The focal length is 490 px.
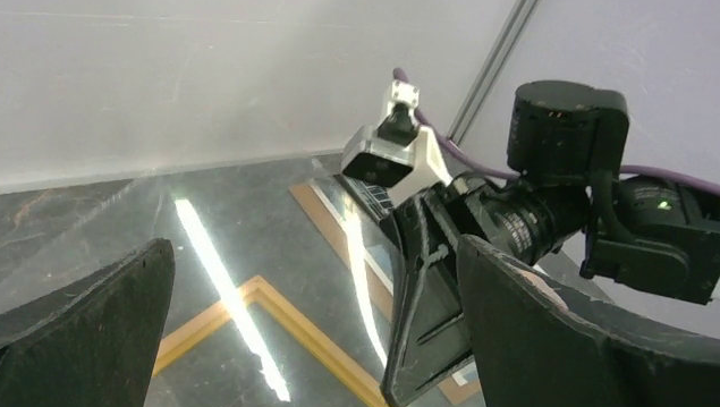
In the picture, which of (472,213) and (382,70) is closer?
(472,213)

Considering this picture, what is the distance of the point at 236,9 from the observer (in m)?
0.65

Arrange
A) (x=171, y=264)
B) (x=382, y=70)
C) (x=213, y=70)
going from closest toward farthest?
(x=171, y=264) → (x=213, y=70) → (x=382, y=70)

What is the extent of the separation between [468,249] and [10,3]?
0.60 meters

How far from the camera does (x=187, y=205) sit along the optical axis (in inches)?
27.52

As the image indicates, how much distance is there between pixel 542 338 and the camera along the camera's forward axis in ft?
0.32

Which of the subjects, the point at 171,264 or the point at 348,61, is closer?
the point at 171,264

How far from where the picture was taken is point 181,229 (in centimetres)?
66.5

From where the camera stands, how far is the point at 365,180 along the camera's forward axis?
1.142 feet

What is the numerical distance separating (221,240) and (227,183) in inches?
4.84

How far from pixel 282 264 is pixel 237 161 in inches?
8.76

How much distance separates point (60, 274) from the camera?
55.5 cm

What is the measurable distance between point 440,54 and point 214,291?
0.60 metres

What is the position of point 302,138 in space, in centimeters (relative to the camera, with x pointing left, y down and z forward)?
(10.6, -11.7, 88.0)

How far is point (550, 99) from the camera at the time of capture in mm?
316

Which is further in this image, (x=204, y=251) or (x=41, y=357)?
(x=204, y=251)

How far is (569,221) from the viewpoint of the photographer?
34.6 centimetres

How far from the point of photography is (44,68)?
0.56 metres

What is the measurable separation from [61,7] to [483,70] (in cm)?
76.8

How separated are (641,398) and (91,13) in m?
0.65

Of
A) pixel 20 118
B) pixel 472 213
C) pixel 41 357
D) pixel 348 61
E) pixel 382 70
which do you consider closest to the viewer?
pixel 41 357

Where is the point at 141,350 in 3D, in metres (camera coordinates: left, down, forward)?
(0.054, 0.036, 0.117)

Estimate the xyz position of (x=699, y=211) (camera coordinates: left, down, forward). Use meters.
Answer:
(-0.213, 0.005, 0.326)
